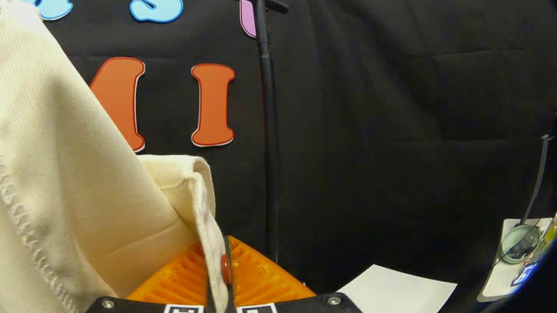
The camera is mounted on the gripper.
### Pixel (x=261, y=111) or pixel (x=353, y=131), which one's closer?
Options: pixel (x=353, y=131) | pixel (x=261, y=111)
pixel (x=261, y=111)

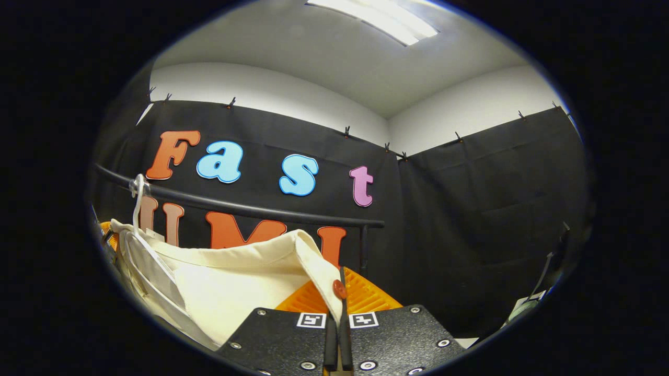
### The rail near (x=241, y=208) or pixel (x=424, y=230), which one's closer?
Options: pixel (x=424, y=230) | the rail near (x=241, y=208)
the rail near (x=241, y=208)

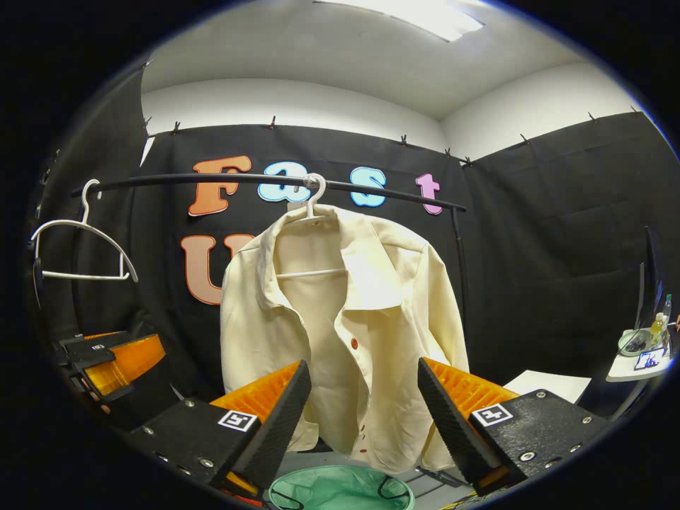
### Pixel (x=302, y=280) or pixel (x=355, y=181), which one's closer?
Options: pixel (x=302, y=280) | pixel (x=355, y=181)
pixel (x=302, y=280)

